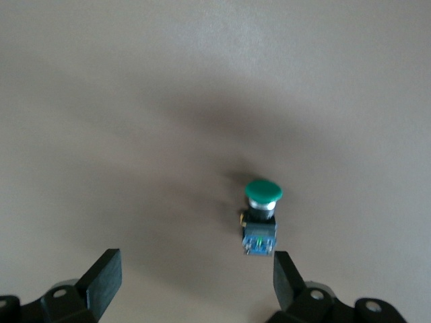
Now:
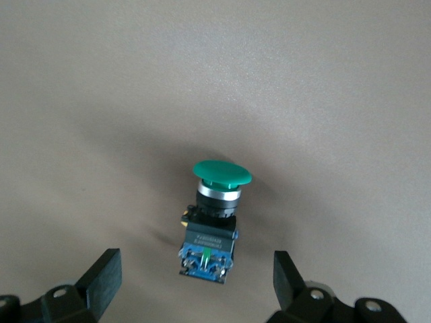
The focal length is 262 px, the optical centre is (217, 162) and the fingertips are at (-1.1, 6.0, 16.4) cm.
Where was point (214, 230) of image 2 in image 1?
[262, 226]
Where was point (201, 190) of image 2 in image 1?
[251, 204]
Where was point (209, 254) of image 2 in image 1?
[261, 239]
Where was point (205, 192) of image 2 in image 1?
[254, 206]
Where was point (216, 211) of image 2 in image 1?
[263, 216]
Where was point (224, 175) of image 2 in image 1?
[265, 196]
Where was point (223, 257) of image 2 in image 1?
[270, 240]
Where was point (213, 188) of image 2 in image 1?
[259, 204]
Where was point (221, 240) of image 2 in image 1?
[268, 231]
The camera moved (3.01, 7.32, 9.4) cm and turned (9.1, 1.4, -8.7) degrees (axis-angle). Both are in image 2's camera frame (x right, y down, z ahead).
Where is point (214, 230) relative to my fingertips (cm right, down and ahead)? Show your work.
Same point in image 1: (262, 226)
Lens distortion: small
Corrected for the turn = (262, 226) rotated by (-9.1, -1.4, 8.7) degrees = (244, 278)
Parallax in y = 278 − 230 = 48 px
Pixels from centre = 278 − 162 = 116 px
Depth = (focal length × move down − pixels from centre × move ahead) / parallax = (262 × 7.32 − 116 × 9.4) / 48 = (1917.84 − 1090.4) / 48 = 827.44 / 48 = 17.2 cm
Right of the camera = (x − centre x) × depth / focal length = (214 − 217) × 17.2 / 262 = -0.2 cm
Down from the camera = (y − centre y) × depth / focal length = (230 − 162) × 17.2 / 262 = 4.5 cm
Offset = (right, down, depth) − fingertips = (-0.2, 4.5, 17.2) − (-1.1, 6.0, 16.4) = (0.9, -1.5, 0.8) cm
Would the fingertips close on that exact spot? maybe
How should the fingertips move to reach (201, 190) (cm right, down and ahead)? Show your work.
Same point in image 1: (251, 204)
Lens distortion: small
Corrected for the turn = (251, 204) rotated by (-9.1, -1.4, 8.7) degrees = (236, 252)
Parallax in y = 252 − 190 = 62 px
Pixels from centre = 252 − 162 = 90 px
Depth = (focal length × move down − pixels from centre × move ahead) / parallax = (262 × 7.32 − 90 × 9.4) / 62 = (1917.84 − 846) / 62 = 1071.84 / 62 = 17.3 cm
Right of the camera = (x − centre x) × depth / focal length = (201 − 217) × 17.3 / 262 = -1.1 cm
Down from the camera = (y − centre y) × depth / focal length = (190 − 162) × 17.3 / 262 = 1.8 cm
Offset = (right, down, depth) − fingertips = (-1.1, 1.8, 17.3) − (-1.1, 6.0, 16.4) = (0.0, -4.2, 0.9) cm
Would the fingertips close on that exact spot? no
